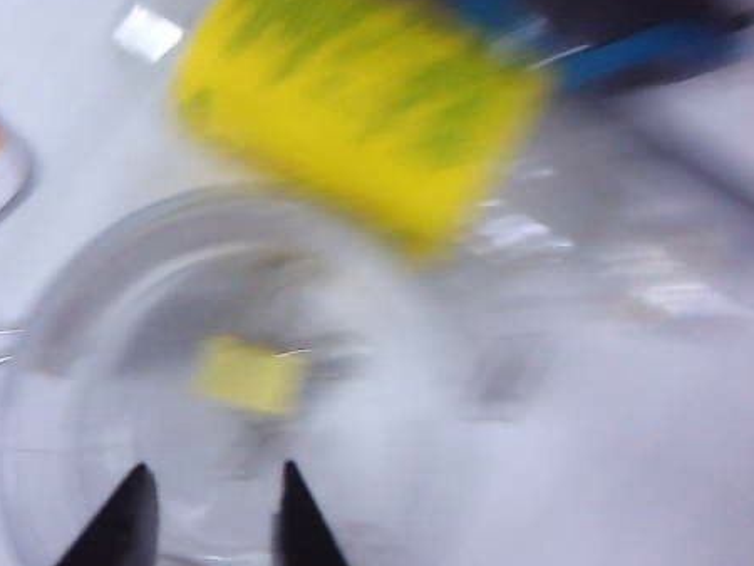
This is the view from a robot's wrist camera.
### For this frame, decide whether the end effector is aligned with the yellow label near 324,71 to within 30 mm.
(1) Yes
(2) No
1

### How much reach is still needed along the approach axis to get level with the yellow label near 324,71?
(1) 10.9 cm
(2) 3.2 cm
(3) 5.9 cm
1

